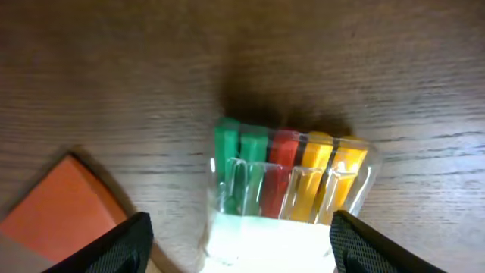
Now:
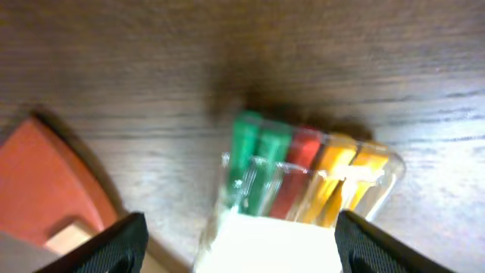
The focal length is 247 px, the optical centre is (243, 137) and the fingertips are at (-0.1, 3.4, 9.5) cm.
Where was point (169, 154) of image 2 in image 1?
[185, 187]
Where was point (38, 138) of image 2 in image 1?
[73, 173]
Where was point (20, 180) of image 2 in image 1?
[55, 210]
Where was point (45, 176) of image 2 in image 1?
[77, 206]
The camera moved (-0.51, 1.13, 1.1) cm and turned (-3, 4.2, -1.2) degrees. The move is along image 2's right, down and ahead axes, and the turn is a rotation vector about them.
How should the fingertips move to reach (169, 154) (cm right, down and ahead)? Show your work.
In image 1: (185, 187)
Lens distortion: small
Corrected for the turn = (185, 187) rotated by (3, -4.2, 1.2) degrees = (165, 173)
Shift in y = 173 − 154 = 19 px
Pixels from centre = 173 − 137 = 36 px
Depth = (focal length × move down − pixels from centre × move ahead) ÷ shift = (247 × 1.13 − 36 × 1.1) ÷ 19 = (279.11 − 39.6) ÷ 19 = 239.51 ÷ 19 = 12.6 cm
Right of the camera = (x − centre x) × depth ÷ focal length = (169 − 243) × 12.6 ÷ 247 = -3.8 cm
Down from the camera = (y − centre y) × depth ÷ focal length = (154 − 137) × 12.6 ÷ 247 = 0.9 cm
From the fingertips = (right, down, depth) − fingertips = (-3.8, 0.9, 12.6) − (-0.1, 3.4, 9.5) = (-3.7, -2.5, 3.1) cm
Between the fingers? no
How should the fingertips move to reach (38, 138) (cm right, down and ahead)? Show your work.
In image 1: (73, 173)
Lens distortion: small
Corrected for the turn = (73, 173) rotated by (3, -4.2, 1.2) degrees = (45, 158)
Shift in y = 158 − 138 = 20 px
Pixels from centre = 158 − 137 = 21 px
Depth = (focal length × move down − pixels from centre × move ahead) ÷ shift = (247 × 1.13 − 21 × 1.1) ÷ 20 = (279.11 − 23.1) ÷ 20 = 256.01 ÷ 20 = 12.8 cm
Right of the camera ≈ -10.8 cm
Down from the camera ≈ 0.1 cm
From the fingertips = (right, down, depth) − fingertips = (-10.8, 0.1, 12.8) − (-0.1, 3.4, 9.5) = (-10.7, -3.3, 3.3) cm
Between the fingers? no
